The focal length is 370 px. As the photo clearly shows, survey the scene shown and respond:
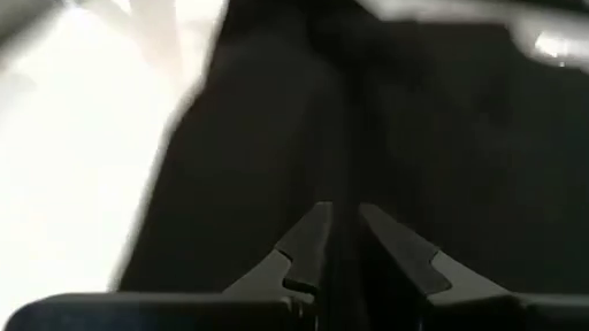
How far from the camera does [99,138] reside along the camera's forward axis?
0.189 meters

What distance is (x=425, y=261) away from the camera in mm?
69

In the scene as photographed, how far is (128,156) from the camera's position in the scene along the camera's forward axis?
18.3 centimetres

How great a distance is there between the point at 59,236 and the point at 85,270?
21 millimetres

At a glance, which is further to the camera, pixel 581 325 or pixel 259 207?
pixel 259 207

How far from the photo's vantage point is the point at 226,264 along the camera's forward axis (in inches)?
5.75

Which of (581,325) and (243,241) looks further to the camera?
(243,241)

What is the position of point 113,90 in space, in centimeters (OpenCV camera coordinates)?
(-10.4, -4.4, 21.5)

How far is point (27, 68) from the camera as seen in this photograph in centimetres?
21.9

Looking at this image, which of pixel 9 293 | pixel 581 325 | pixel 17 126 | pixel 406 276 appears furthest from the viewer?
pixel 17 126

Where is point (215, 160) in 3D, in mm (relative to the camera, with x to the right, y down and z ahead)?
(-36, -2, 174)

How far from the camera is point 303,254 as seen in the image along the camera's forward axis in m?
0.073

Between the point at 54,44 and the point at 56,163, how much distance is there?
11.1cm

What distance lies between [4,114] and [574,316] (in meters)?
0.241

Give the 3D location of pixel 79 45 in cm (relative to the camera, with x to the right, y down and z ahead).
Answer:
(-13.9, -7.8, 24.0)

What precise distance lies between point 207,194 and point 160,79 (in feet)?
0.329

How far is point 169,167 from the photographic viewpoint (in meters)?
0.171

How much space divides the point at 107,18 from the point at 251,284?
26.9 cm

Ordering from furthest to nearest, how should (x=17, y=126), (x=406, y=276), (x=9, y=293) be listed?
(x=17, y=126)
(x=9, y=293)
(x=406, y=276)

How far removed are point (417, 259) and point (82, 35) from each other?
0.264 meters

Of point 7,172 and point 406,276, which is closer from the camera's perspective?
point 406,276

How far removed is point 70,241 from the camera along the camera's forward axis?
0.490ft

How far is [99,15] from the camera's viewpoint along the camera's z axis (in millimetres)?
267
